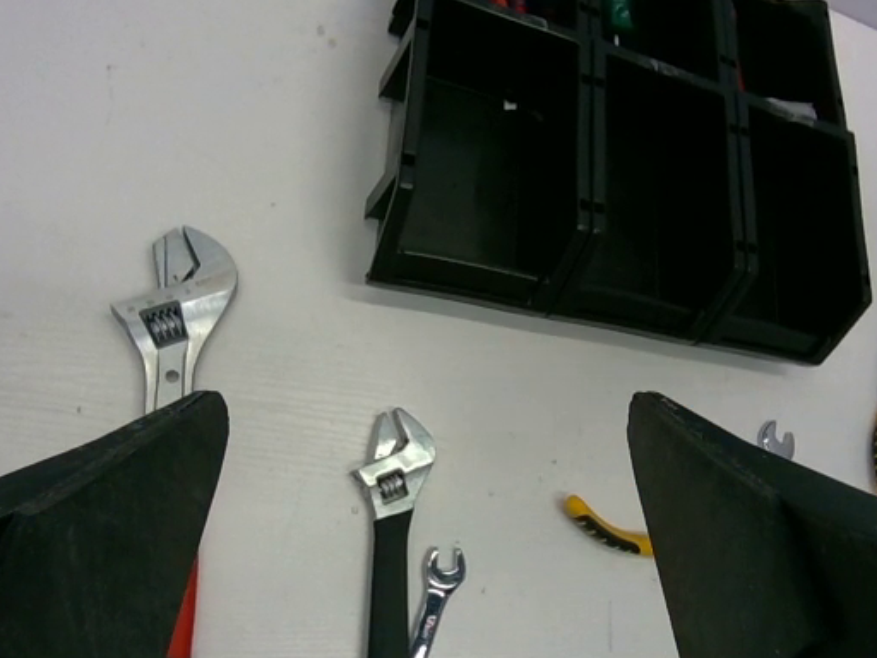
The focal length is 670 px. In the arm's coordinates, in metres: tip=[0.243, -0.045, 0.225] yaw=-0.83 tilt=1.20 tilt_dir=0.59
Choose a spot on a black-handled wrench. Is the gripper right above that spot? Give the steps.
Black-handled wrench: pixel (387, 562)
Going straight down, the gripper lands at: (280, 480)
Gap right in the picture ≈ 0.061 m
Gap up in the picture ≈ -0.043 m
Picture right, in the arm's axes = (cos(yaw), sin(yaw)) = (cos(-0.83), sin(-0.83)) = (0.675, -0.738)
Picture up, in the arm's axes = (-sin(yaw), cos(yaw)) = (0.738, 0.675)
Move = gap right × picture right + gap up × picture up = 0.061 × (0.675, -0.738) + (-0.043) × (0.738, 0.675) = (0.009, -0.074) m
New position = tip + move = (0.243, -0.045) + (0.009, -0.074) = (0.252, -0.119) m
Distance to move = √(0.009² + (-0.074)²) = 0.075 m
Lined up (within 0.02 m)? 0.075 ≥ 0.02, so no
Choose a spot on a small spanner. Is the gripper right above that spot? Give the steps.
Small spanner: pixel (432, 614)
Going straight down, the gripper lands at: (280, 480)
Gap right in the picture ≈ 0.089 m
Gap up in the picture ≈ -0.072 m
Picture right, in the arm's axes = (cos(yaw), sin(yaw)) = (cos(-0.83), sin(-0.83)) = (0.675, -0.738)
Picture up, in the arm's axes = (-sin(yaw), cos(yaw)) = (0.738, 0.675)
Move = gap right × picture right + gap up × picture up = 0.089 × (0.675, -0.738) + (-0.072) × (0.738, 0.675) = (0.007, -0.114) m
New position = tip + move = (0.243, -0.045) + (0.007, -0.114) = (0.250, -0.159) m
Distance to move = √(0.007² + (-0.114)²) = 0.114 m
Lined up (within 0.02 m)? 0.114 ≥ 0.02, so no
